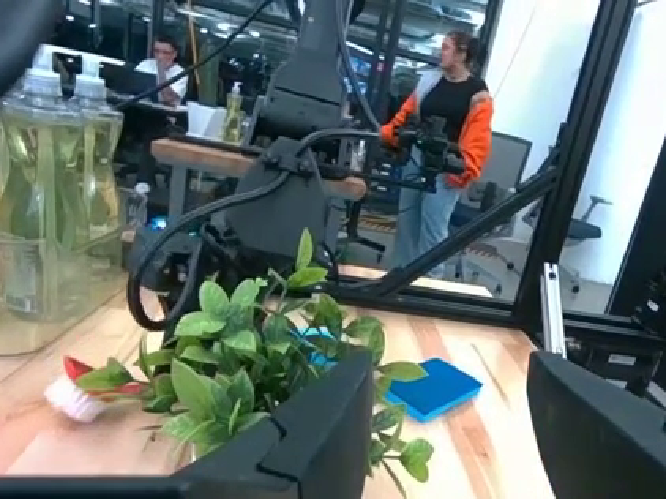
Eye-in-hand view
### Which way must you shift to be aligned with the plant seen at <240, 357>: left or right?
Left, I think.

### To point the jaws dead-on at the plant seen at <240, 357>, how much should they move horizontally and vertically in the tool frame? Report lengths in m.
Go 0.09m to the left and 0.06m down.

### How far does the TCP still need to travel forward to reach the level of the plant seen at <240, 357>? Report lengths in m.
0.12m more.

